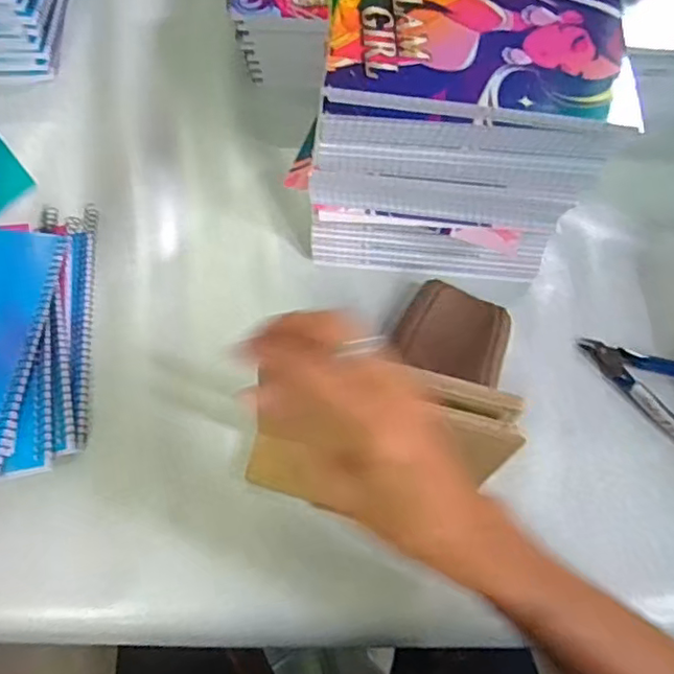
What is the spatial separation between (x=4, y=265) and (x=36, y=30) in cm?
28.8

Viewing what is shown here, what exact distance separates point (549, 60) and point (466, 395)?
0.758 feet

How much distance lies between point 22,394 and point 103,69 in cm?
39.2

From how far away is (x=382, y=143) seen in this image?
411 mm

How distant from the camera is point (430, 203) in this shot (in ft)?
1.559

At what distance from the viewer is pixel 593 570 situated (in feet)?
1.426

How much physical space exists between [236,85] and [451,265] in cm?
29.9

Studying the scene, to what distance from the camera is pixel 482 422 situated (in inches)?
14.00

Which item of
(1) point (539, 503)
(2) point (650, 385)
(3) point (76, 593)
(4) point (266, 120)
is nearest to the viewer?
(3) point (76, 593)

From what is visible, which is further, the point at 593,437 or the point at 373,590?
the point at 593,437

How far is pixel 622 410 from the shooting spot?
494 mm

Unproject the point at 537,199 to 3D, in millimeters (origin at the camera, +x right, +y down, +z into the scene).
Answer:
(150, -105, 462)

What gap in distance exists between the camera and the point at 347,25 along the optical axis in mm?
408

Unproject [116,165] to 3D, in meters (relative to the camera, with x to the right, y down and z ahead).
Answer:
(-0.214, -0.167, 0.559)

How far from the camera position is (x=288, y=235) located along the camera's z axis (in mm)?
542

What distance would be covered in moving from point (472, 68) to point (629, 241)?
28.0cm

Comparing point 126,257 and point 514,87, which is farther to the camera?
point 126,257

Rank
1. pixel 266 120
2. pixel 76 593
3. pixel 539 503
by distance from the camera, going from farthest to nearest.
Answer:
pixel 266 120 > pixel 539 503 > pixel 76 593

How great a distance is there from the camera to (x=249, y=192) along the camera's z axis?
56.0cm

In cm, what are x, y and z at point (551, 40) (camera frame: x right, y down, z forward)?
(14.5, -20.3, 41.4)

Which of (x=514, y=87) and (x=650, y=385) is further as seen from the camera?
(x=650, y=385)

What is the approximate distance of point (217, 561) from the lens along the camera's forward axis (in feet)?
1.301

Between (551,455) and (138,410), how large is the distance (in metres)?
0.312
